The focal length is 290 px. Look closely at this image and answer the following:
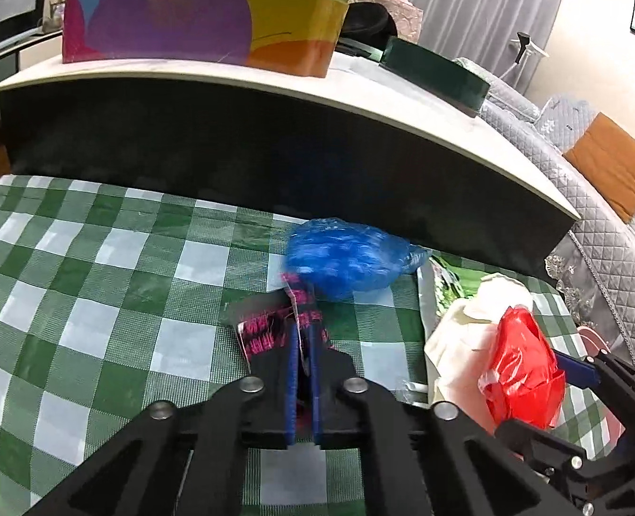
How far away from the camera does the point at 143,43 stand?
139mm

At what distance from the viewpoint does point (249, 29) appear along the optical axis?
0.477 feet

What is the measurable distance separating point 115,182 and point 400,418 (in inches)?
9.50

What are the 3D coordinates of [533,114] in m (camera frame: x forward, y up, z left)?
(1.307, 0.908, -1.400)

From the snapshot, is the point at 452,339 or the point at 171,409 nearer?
the point at 171,409

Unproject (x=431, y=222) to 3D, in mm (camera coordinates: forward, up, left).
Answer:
(223, 29, -93)

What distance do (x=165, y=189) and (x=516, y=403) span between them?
0.262 m

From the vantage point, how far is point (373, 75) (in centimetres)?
26.2

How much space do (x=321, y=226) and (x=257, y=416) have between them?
0.445 ft

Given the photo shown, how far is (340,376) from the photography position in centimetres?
8.4

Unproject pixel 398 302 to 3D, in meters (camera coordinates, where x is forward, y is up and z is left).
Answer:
(0.200, -0.032, -0.058)

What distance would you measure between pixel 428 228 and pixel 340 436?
19.8 cm

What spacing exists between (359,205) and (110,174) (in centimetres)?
19.7

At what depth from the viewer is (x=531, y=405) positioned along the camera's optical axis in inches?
4.07

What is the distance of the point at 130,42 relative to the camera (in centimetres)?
13.7

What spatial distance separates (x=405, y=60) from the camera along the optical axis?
261 millimetres

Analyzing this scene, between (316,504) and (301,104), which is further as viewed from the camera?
(301,104)

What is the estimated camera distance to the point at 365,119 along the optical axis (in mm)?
163

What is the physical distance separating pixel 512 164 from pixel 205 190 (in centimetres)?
26.5

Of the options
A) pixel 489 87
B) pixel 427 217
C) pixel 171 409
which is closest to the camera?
pixel 171 409

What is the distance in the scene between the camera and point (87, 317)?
0.122 meters

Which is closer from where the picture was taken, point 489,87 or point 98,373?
point 98,373

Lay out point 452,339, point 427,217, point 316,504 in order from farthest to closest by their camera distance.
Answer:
point 427,217 > point 452,339 > point 316,504
